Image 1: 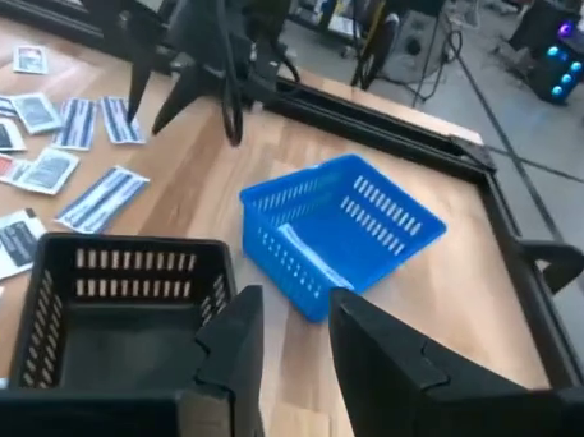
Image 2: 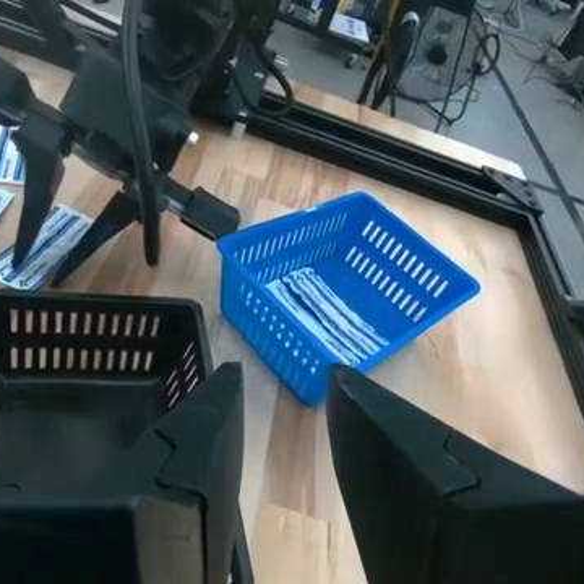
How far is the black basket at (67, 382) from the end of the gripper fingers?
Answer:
roughly 8.0 inches
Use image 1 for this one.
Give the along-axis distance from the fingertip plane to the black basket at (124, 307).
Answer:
roughly 5.9 inches
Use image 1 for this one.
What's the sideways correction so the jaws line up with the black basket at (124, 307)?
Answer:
left 4.0 inches
